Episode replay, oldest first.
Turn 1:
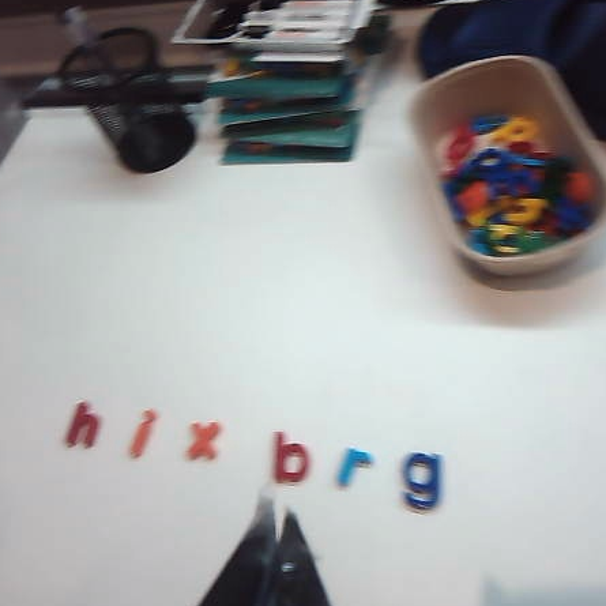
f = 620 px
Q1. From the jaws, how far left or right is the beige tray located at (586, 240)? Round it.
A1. About 16 cm right, I think.

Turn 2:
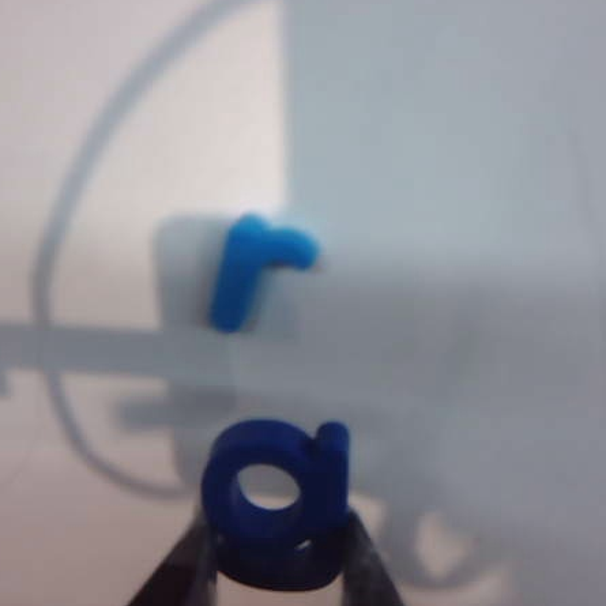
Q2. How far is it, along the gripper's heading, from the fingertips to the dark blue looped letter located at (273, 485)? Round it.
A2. 3 cm ahead.

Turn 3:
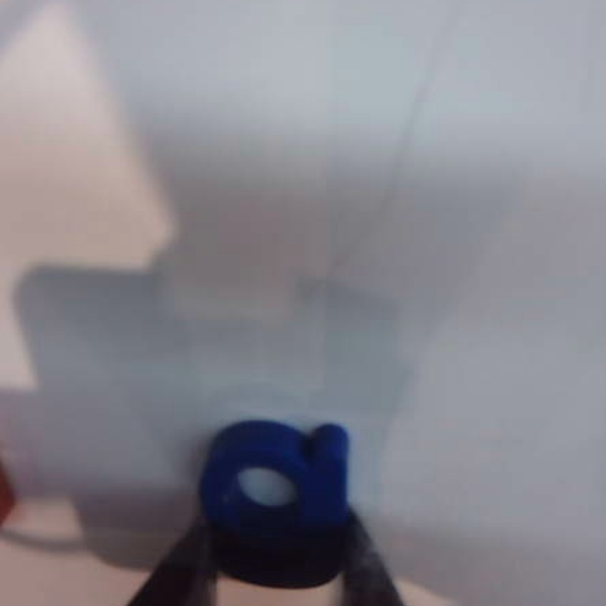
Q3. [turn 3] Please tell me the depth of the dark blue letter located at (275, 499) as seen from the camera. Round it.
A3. Close to 10 cm.

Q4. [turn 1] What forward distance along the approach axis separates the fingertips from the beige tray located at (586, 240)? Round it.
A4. Something like 29 cm.

